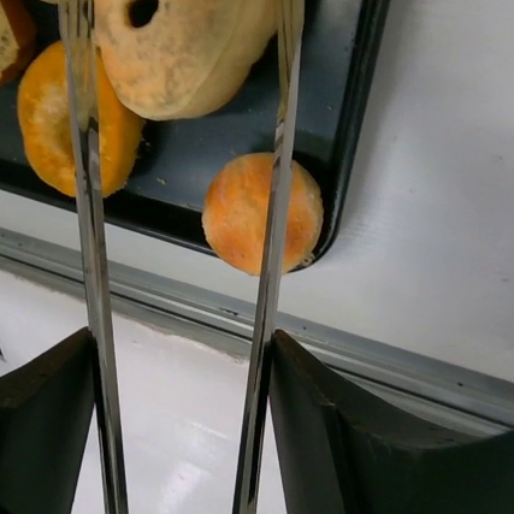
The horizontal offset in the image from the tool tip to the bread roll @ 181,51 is 0.4 centimeters left.
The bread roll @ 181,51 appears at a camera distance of 21.2 centimeters.
